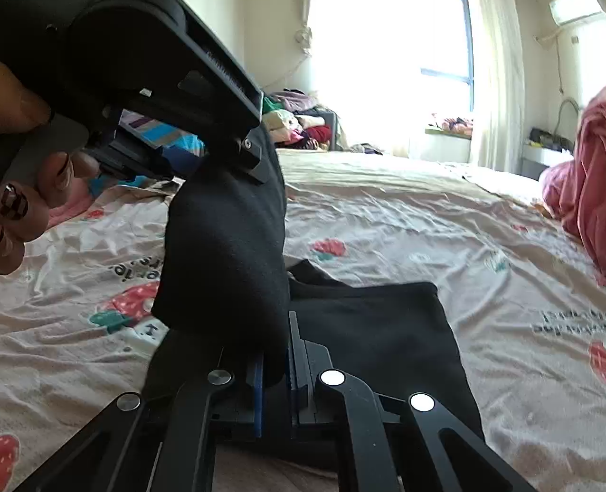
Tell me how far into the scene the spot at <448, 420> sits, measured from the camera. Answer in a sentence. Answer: The distance from the camera to the spot at <448, 420> is 59 millimeters.
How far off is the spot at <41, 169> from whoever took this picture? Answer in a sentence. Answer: The camera's distance to the spot at <41, 169> comes out to 65 millimeters.
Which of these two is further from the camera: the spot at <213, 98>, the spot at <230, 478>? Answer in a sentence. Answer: Out of the spot at <213, 98> and the spot at <230, 478>, the one further from the camera is the spot at <230, 478>.
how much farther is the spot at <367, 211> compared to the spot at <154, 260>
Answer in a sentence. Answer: From the camera, the spot at <367, 211> is more distant than the spot at <154, 260> by 224 millimeters.
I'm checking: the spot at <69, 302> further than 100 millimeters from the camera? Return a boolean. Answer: true
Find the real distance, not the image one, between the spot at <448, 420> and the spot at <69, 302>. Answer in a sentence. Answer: The straight-line distance between the spot at <448, 420> and the spot at <69, 302> is 392 millimeters.
